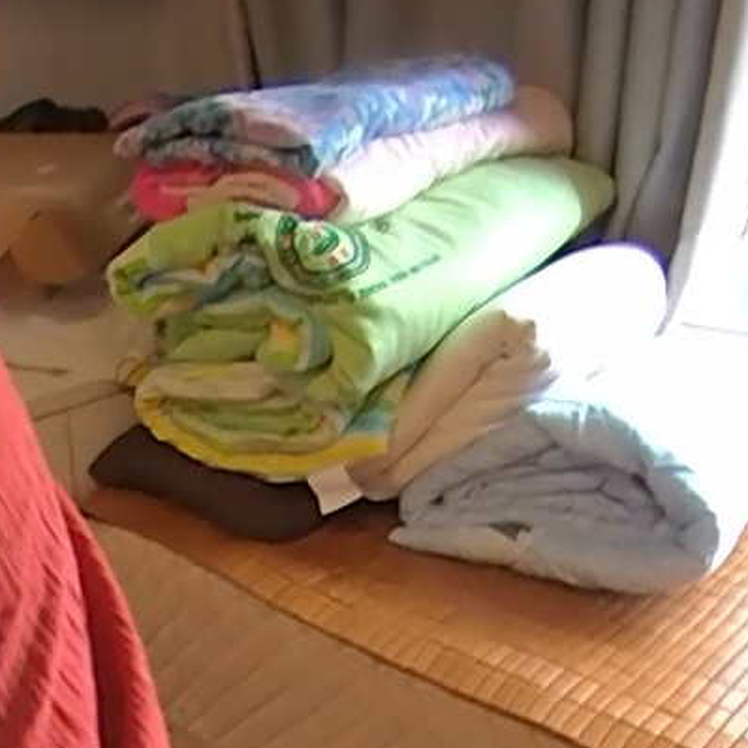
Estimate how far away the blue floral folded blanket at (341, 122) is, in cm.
115.5
